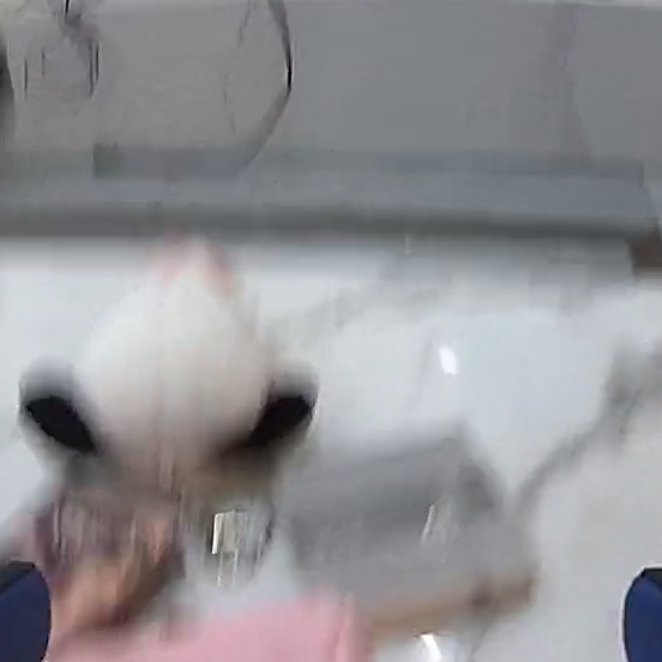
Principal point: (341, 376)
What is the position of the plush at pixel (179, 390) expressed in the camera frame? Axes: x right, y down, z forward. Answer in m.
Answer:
[-0.060, 0.011, 0.332]
